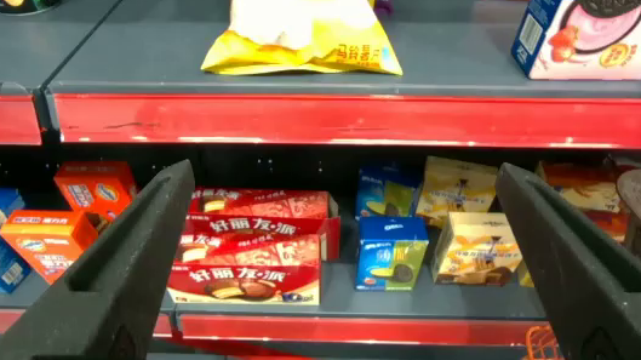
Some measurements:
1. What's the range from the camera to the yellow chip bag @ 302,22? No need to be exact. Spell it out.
Three hundred ten millimetres
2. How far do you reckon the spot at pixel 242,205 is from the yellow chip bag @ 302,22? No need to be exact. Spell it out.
Three hundred seventy-four millimetres
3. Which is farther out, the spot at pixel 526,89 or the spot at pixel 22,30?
The spot at pixel 22,30
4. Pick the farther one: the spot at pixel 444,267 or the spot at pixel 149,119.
The spot at pixel 444,267
